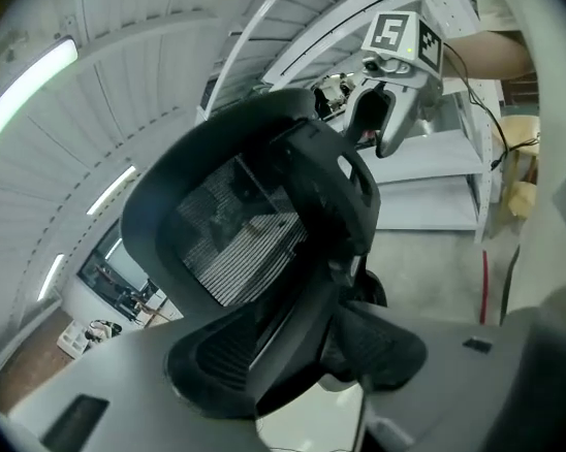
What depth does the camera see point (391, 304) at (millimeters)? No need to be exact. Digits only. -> 888
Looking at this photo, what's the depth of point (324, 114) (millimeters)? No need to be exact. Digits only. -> 2306
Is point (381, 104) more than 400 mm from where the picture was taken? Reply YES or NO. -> NO
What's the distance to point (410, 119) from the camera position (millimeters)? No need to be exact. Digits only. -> 141
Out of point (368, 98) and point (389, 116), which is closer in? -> point (389, 116)
